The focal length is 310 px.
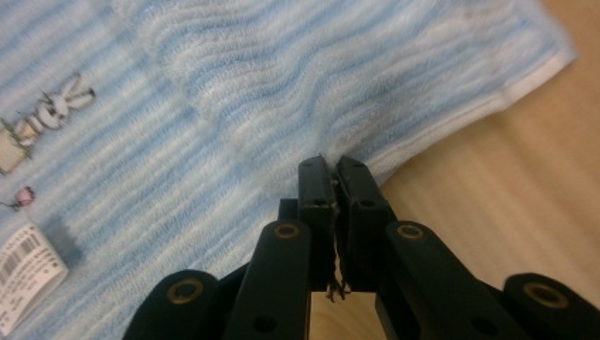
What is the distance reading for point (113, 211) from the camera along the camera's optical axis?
0.142 m

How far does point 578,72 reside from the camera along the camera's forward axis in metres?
0.143

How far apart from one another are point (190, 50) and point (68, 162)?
8.0 cm

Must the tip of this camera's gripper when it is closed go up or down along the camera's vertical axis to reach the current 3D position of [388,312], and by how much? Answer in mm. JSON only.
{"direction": "down", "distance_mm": 26}

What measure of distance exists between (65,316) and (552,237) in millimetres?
212

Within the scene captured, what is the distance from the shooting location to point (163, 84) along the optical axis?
0.474 feet

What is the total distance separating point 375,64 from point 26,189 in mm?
170

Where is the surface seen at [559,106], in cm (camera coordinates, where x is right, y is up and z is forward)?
(12.0, 2.9, 14.0)

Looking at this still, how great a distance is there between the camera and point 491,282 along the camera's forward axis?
0.127 meters

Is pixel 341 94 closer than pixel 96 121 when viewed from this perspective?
Yes

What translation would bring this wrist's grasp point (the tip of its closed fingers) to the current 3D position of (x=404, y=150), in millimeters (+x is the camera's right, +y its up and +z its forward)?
(32, 14, 8)

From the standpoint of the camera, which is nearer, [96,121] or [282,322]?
[282,322]

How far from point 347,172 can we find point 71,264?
131 mm

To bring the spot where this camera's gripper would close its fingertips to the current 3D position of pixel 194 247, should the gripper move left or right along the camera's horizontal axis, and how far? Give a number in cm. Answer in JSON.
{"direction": "left", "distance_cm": 5.1}

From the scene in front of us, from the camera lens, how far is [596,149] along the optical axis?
0.446 feet

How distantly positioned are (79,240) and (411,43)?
0.170 m

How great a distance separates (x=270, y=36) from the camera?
14.7 cm

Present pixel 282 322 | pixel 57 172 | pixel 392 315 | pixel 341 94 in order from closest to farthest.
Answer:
pixel 282 322
pixel 392 315
pixel 341 94
pixel 57 172

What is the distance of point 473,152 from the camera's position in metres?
0.138

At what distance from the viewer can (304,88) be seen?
13.4 cm

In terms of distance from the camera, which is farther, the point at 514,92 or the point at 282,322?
the point at 514,92

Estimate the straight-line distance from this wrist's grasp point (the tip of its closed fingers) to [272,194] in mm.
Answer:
26

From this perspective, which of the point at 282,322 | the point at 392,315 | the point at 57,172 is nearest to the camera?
the point at 282,322

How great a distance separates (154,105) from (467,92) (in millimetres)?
140

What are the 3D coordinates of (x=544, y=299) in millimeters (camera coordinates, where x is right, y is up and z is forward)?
(44, -23, 54)

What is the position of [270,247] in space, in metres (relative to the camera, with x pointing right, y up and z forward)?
(-0.006, -0.017, 0.067)

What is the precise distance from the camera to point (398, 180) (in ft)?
0.426
